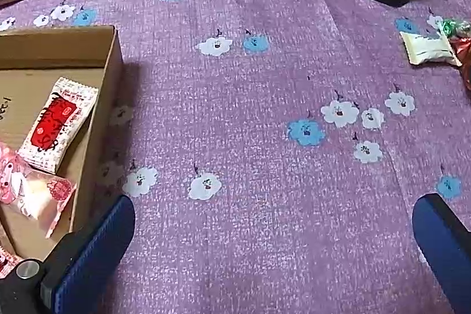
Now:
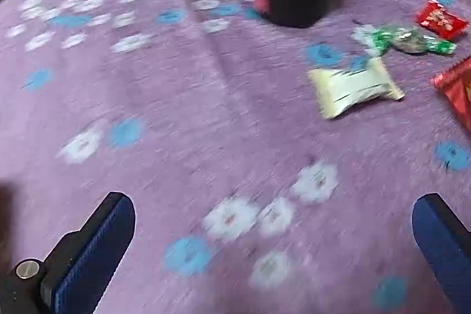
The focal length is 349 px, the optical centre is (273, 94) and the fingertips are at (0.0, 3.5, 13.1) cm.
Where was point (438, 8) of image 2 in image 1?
out of view
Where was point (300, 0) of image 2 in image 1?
out of view
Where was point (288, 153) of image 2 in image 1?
[381, 81]
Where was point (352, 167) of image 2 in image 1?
[425, 100]
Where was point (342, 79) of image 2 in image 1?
[422, 41]
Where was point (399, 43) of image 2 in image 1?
[461, 32]
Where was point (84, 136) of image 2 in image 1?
[216, 39]
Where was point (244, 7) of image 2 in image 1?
out of view
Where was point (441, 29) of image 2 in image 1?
out of view
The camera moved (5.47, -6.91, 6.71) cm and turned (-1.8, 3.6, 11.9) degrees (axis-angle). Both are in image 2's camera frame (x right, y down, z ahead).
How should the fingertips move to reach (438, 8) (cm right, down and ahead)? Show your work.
In image 1: out of view, so can't triangulate
Estimated depth ≈ 26.9 cm
Right of the camera ≈ 14.1 cm
Down from the camera ≈ -7.4 cm
Offset = (right, down, depth) - fingertips = (14.1, -7.4, 26.9) - (0.0, 3.5, 13.1) = (14.1, -10.9, 13.8) cm
If I closed now, would that point be between the fingertips? no
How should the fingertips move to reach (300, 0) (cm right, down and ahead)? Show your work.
In image 1: out of view, so can't triangulate
Estimated depth ≈ 25.4 cm
Right of the camera ≈ 2.0 cm
Down from the camera ≈ -7.1 cm
Offset = (right, down, depth) - fingertips = (2.0, -7.1, 25.4) - (0.0, 3.5, 13.1) = (2.0, -10.6, 12.3) cm
If I closed now, would that point be between the fingertips? no
